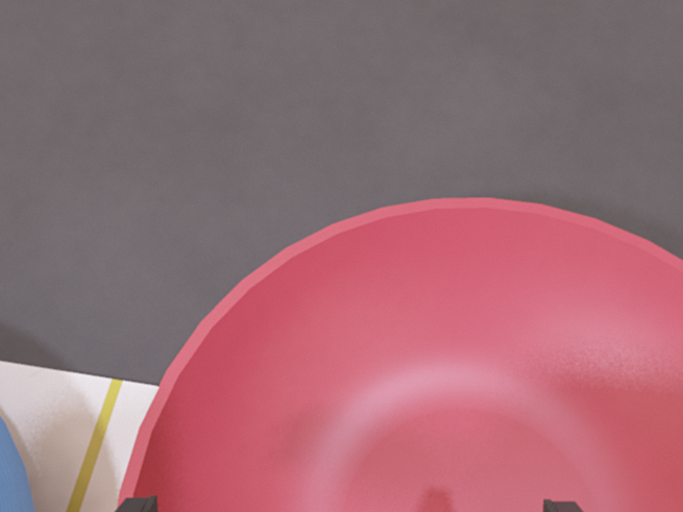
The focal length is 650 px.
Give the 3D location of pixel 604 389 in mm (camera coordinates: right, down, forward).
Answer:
(70, 35, 173)

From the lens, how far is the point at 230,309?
0.154m

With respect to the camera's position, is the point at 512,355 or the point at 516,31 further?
the point at 516,31

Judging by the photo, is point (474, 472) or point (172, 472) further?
point (474, 472)

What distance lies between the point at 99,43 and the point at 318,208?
0.384ft

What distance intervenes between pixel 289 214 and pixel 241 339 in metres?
0.066

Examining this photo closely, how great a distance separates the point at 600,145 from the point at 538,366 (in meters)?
0.093

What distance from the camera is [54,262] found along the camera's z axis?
0.206m

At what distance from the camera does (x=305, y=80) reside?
9.61 inches

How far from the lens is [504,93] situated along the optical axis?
0.240 meters

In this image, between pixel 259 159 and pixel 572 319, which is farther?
pixel 259 159

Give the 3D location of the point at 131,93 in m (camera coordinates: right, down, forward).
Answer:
(-0.078, -0.061, 0.242)

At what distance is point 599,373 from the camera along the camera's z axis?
173 mm

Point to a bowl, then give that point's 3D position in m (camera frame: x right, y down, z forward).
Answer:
[440,388], at (0.027, 0.037, 0.179)

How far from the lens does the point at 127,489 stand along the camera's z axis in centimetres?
13.3

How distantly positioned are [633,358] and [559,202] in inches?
2.55

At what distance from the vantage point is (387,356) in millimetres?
179

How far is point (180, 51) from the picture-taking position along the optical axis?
0.827 feet
